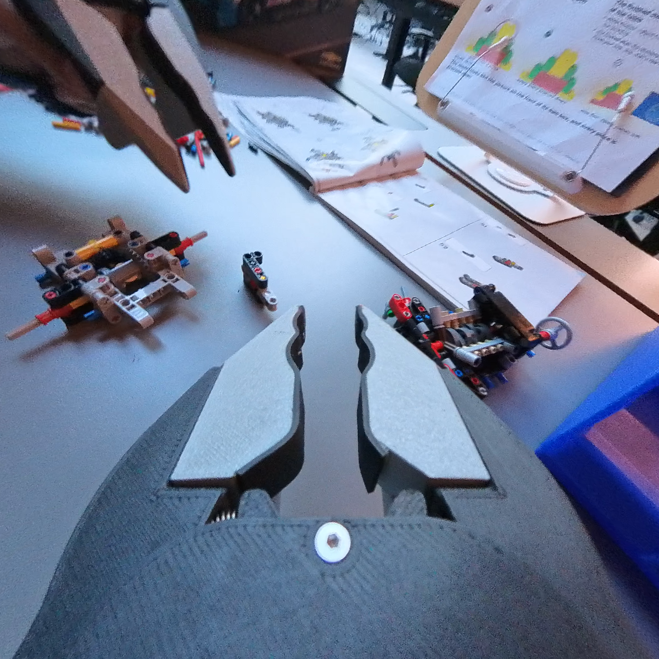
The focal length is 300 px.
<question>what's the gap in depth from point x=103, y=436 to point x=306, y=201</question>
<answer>approximately 180 mm</answer>
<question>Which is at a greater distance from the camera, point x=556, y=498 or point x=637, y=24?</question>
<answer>point x=637, y=24</answer>
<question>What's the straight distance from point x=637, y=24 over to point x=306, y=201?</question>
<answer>approximately 390 mm</answer>
